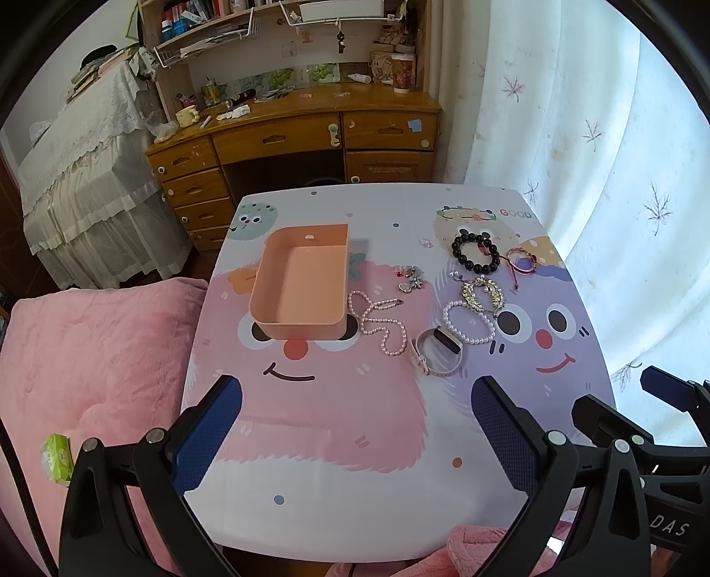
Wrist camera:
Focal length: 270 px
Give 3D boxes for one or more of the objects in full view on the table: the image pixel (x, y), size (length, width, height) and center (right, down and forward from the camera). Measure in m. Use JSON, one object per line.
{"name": "pink plastic tray", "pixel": [299, 292], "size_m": [0.187, 0.132, 0.045], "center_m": [-0.076, -0.014, 0.391]}

